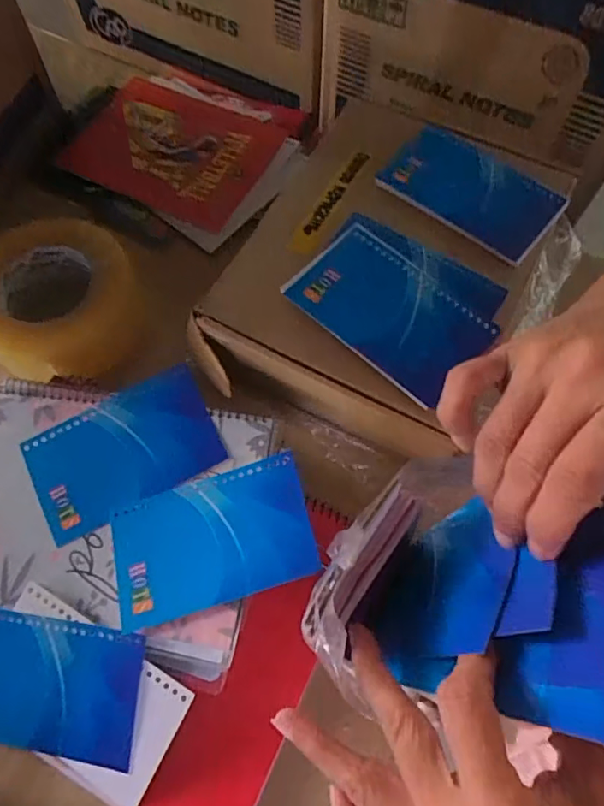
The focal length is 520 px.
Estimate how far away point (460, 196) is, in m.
0.410
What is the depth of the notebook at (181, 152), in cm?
53.8
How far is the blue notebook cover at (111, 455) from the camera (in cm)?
36.3
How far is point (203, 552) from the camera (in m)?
0.330
